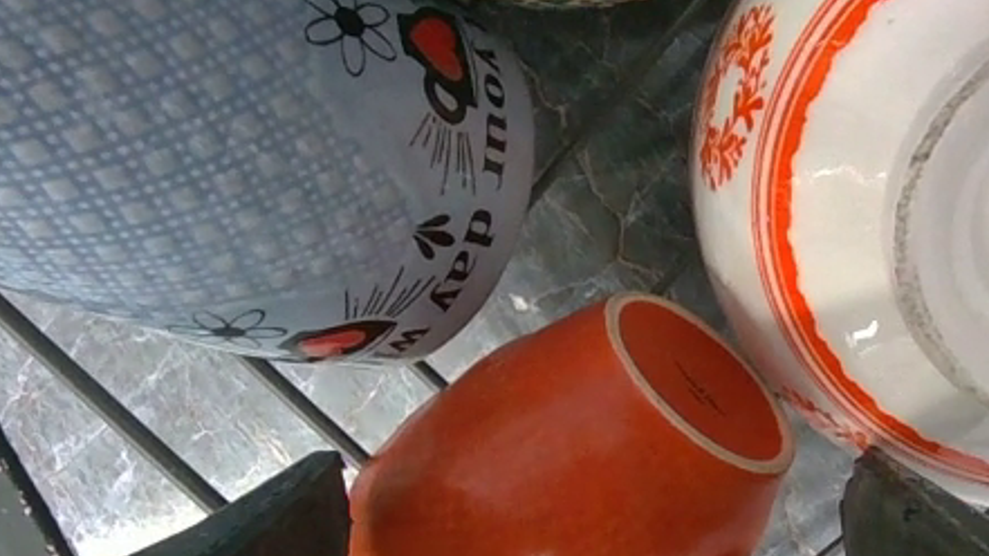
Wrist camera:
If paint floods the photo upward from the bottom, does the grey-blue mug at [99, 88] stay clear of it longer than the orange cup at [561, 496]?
yes

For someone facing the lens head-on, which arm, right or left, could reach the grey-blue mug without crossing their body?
right

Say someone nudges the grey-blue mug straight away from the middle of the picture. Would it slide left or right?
left

